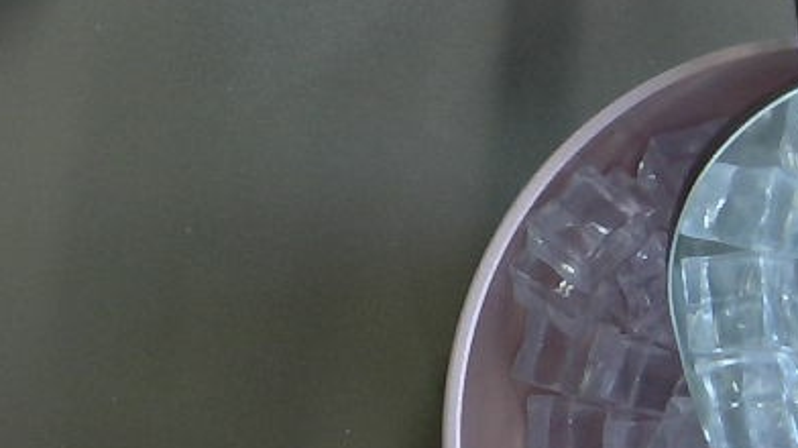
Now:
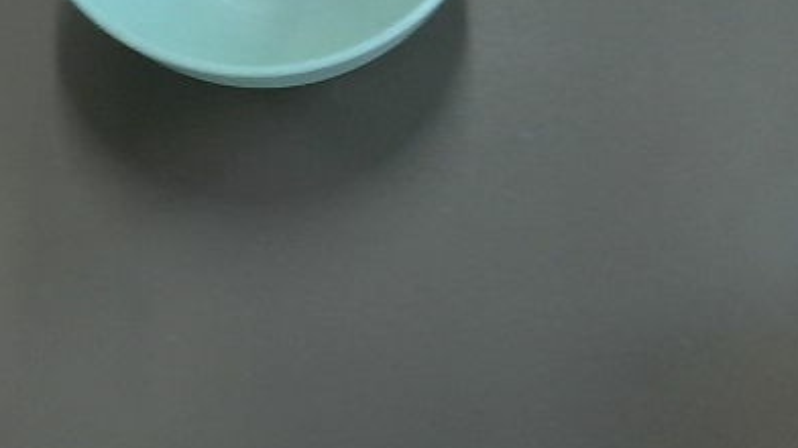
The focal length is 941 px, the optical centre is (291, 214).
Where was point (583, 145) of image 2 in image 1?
[149, 47]
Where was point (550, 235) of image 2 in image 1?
[100, 120]
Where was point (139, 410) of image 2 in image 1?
out of view
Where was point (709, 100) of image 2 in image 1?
[269, 28]
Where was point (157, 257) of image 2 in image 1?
out of view
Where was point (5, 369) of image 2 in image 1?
out of view
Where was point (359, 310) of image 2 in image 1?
out of view
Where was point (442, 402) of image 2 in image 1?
out of view
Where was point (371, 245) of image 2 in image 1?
out of view
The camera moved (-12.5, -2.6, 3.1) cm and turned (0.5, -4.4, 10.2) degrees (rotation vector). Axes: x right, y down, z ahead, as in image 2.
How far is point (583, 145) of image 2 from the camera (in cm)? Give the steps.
Same point in image 1: (149, 47)
Lens distortion: small
Corrected for the turn = (149, 47) rotated by (-0.5, 4.4, -10.2) degrees = (196, 78)
Disparity in x = 196 - 583 = -387 px
Pixels from centre = 196 - 291 = -95 px
Depth = (focal length * move right - pixels from centre * move ahead) / disparity = (941 * (-12.5) - (-95) * 3.1) / (-387) = (-11762.5 - (-294.5)) / (-387) = -11468 / (-387) = 29.6 cm
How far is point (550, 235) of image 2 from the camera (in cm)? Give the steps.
Same point in image 1: (100, 120)
Lens distortion: small
Corrected for the turn = (100, 120) rotated by (-0.5, 4.4, -10.2) degrees = (161, 158)
Disparity in x = 161 - 550 = -389 px
Pixels from centre = 161 - 291 = -130 px
Depth = (focal length * move right - pixels from centre * move ahead) / disparity = (941 * (-12.5) - (-130) * 3.1) / (-389) = (-11762.5 - (-403)) / (-389) = -11359.5 / (-389) = 29.2 cm
